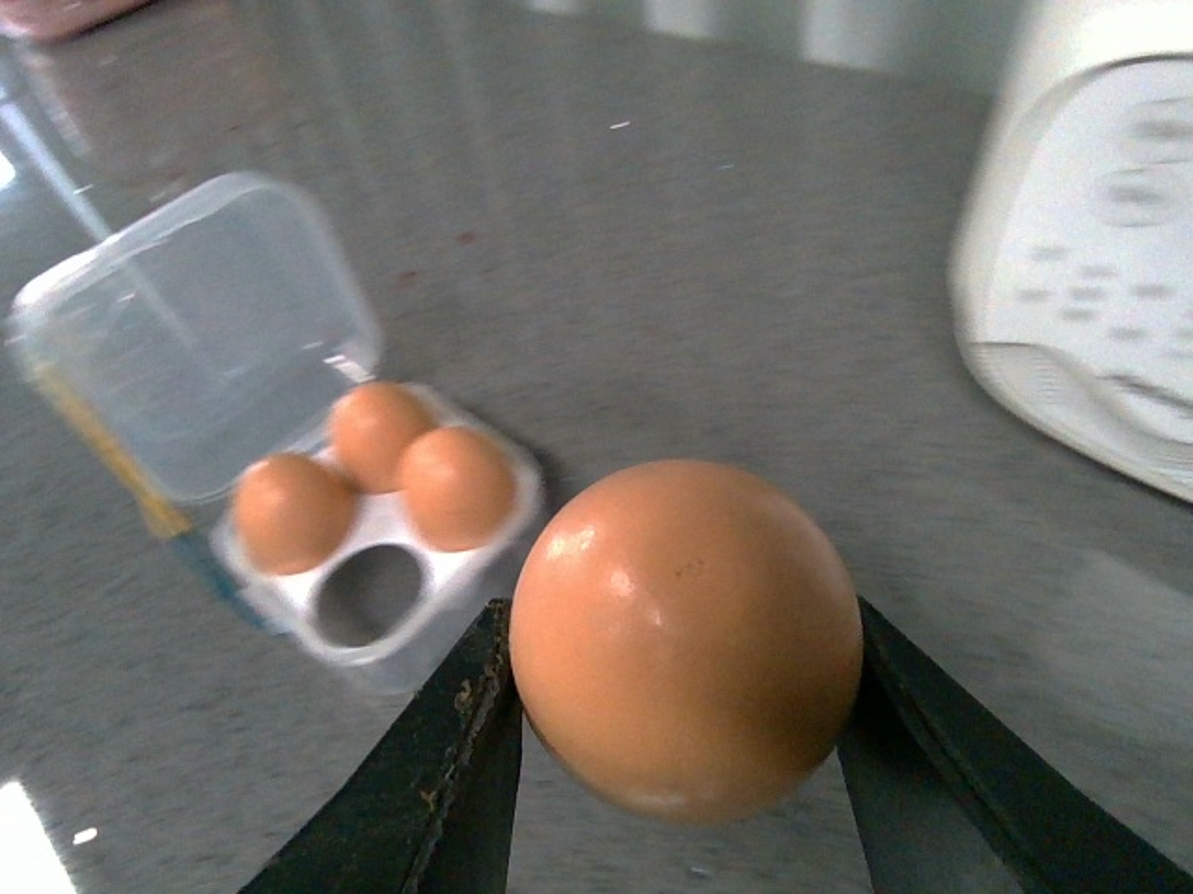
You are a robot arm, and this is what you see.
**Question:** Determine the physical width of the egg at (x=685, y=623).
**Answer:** 3.9 cm

